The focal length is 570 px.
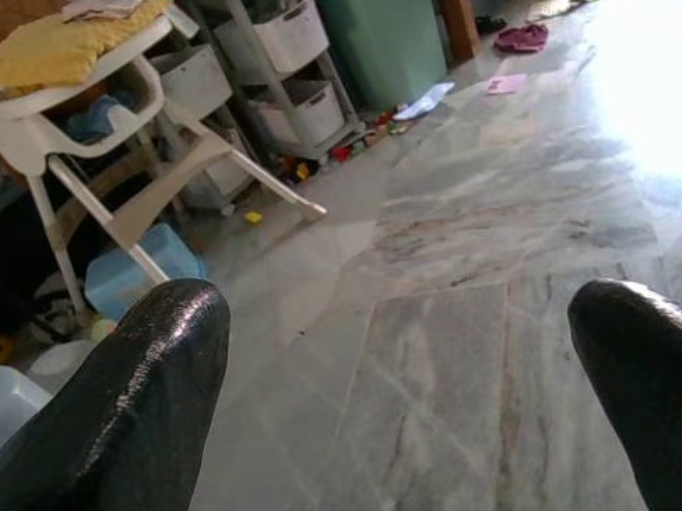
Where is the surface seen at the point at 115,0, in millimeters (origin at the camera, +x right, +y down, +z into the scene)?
(-475, -538, 1258)

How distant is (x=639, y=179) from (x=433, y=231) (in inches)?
18.55

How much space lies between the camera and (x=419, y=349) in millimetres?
1091

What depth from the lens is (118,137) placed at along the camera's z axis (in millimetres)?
1346

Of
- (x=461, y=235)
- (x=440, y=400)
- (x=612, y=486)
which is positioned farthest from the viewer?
(x=461, y=235)

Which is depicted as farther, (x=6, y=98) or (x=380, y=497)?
(x=6, y=98)

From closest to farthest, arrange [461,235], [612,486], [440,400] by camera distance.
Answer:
[612,486] < [440,400] < [461,235]

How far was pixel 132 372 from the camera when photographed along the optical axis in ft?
0.230

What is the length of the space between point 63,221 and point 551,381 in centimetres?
125.3

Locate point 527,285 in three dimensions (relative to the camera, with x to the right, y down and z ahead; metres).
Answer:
(0.370, 0.060, 1.106)

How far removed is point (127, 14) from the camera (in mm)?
1249

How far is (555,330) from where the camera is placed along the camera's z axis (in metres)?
0.994

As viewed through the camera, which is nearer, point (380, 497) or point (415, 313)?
point (380, 497)

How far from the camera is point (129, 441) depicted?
6.3 centimetres

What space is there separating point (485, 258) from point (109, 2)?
0.966 m

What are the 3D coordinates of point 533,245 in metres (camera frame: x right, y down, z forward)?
(0.409, -0.022, 1.189)

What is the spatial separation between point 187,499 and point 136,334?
0.026 m

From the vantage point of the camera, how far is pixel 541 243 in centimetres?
118.3

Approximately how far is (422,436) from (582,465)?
0.258 metres

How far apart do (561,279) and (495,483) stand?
440mm

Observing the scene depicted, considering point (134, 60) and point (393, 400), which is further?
point (134, 60)

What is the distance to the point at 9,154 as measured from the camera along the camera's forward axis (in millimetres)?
1332

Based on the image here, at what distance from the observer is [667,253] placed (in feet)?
3.360
